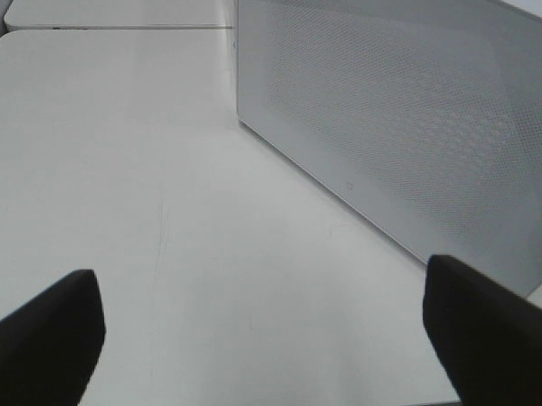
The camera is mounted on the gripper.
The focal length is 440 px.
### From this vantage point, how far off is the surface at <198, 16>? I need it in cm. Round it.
Approx. 71 cm.

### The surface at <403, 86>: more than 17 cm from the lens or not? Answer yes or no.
Yes.

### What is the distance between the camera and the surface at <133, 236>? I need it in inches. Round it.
Approx. 17 in.

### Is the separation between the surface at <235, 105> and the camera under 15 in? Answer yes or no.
No.

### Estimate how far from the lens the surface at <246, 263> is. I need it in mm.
Approx. 424 mm.

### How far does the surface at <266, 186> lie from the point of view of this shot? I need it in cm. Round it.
Approx. 48 cm.

